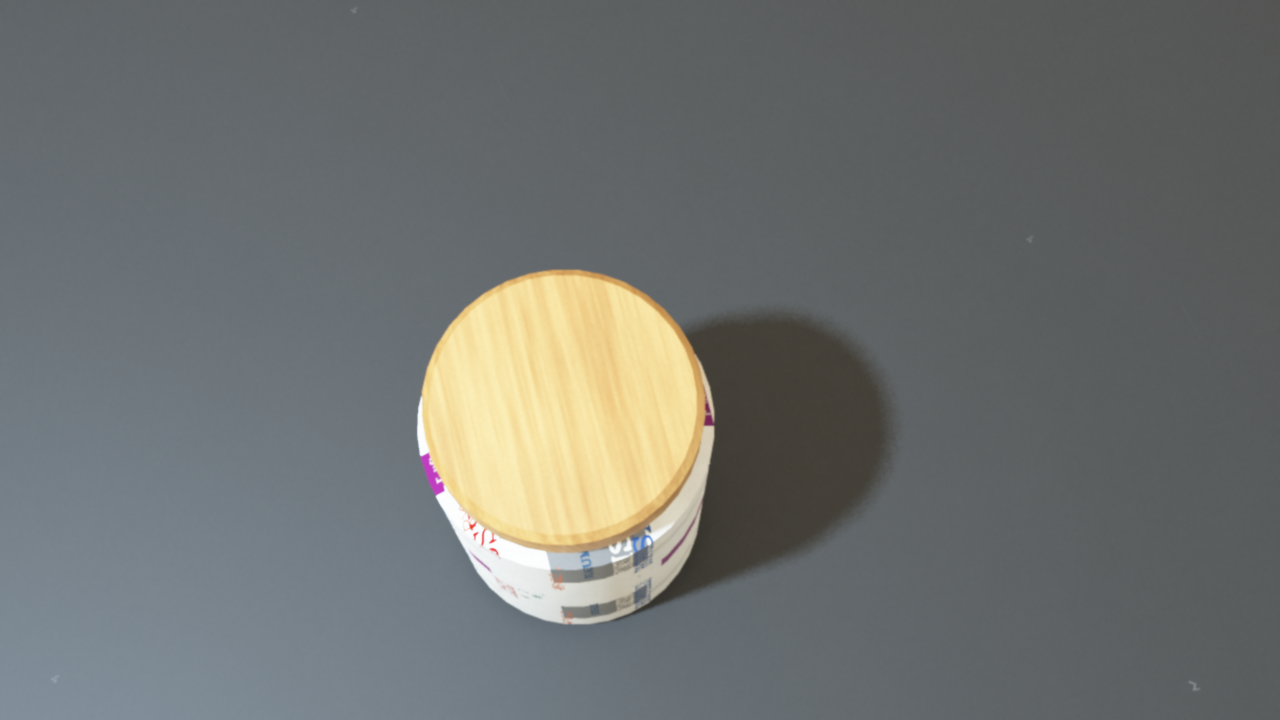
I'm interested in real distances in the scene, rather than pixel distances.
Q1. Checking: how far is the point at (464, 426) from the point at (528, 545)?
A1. 3.1 centimeters

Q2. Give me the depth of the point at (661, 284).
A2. 55.8 centimeters

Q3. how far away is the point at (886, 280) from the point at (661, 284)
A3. 6.9 centimeters

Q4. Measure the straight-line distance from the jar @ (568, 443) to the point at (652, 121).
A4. 18.4 centimeters

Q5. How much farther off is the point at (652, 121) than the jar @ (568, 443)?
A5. 15.7 centimeters

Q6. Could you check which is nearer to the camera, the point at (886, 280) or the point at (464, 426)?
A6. The point at (464, 426)

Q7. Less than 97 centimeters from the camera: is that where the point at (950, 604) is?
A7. Yes

